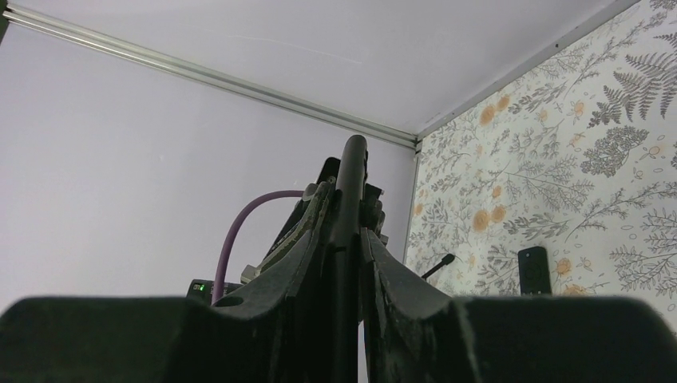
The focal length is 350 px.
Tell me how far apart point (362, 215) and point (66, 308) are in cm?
12.9

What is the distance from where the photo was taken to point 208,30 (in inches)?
26.38

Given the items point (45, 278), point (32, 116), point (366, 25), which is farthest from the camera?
point (32, 116)

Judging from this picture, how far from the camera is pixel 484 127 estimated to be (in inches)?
25.17

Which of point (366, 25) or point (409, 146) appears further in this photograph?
point (409, 146)

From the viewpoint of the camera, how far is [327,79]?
755 mm

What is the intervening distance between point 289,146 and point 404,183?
0.325 m

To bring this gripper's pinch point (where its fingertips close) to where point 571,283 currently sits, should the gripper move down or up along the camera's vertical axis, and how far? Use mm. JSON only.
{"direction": "down", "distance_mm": 85}

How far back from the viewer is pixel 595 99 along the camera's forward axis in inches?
16.97

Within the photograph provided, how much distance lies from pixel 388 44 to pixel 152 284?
2.189 ft

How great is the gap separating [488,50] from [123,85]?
30.00 inches

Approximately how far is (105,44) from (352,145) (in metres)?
0.831

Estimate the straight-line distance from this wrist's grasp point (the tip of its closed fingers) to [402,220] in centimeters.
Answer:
78.8

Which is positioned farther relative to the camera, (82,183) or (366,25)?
(82,183)

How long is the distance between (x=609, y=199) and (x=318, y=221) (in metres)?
0.384

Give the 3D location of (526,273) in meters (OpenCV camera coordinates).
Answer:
(0.243, 0.102, 0.451)

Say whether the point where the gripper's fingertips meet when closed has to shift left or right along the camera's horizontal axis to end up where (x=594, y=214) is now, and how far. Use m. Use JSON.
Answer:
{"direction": "right", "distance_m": 0.291}

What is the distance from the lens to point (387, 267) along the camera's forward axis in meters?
0.099

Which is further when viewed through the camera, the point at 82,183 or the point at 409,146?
the point at 409,146

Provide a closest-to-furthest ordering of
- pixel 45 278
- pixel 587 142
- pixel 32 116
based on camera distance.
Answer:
pixel 587 142 < pixel 45 278 < pixel 32 116

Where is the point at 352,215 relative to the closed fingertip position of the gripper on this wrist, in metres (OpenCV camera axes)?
(0.005, -0.010, 0.001)

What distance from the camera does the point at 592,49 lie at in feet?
1.485

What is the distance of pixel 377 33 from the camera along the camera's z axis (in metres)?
0.591

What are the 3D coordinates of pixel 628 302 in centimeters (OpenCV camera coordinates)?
(2.8, 1.1, 3.4)

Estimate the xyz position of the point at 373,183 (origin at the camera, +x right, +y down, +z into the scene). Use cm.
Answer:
(8.3, -3.3, 91.8)

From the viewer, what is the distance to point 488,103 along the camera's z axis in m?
0.641

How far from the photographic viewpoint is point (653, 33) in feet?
1.257
